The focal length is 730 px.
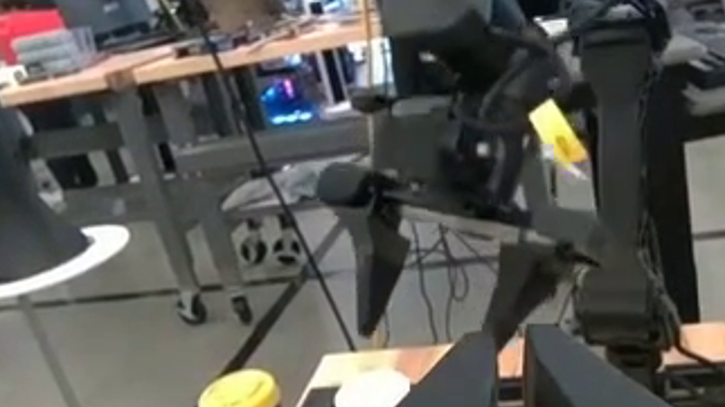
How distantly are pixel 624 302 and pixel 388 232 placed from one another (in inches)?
11.56

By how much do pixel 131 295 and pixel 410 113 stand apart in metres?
3.115

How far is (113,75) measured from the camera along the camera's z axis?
2.582 m

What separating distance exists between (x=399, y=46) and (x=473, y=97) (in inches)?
2.37

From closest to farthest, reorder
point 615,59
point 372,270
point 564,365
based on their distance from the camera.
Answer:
1. point 564,365
2. point 372,270
3. point 615,59

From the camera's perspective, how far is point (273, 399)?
1.530ft

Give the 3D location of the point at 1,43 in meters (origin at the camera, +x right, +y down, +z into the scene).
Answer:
(-1.379, -0.613, 3.016)

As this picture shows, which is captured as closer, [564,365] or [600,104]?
[564,365]

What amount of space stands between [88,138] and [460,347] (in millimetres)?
2950

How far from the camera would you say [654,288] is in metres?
0.646

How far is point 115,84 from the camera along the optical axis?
8.453 feet

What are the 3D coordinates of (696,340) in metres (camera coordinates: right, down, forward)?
(0.391, 0.160, 0.805)

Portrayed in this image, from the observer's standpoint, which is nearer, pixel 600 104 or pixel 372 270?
pixel 372 270

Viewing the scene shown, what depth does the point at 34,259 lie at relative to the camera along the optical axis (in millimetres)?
1875

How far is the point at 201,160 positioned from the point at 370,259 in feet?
7.473

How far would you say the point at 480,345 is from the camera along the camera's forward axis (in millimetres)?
98

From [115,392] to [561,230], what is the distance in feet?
8.011

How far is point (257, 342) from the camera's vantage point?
2655 mm

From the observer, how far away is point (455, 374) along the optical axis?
86 mm

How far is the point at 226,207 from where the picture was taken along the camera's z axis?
286.5 cm

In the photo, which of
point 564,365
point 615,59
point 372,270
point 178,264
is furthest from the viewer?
point 178,264

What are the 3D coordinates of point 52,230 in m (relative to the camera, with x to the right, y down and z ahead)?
(-0.760, 0.070, 1.913)
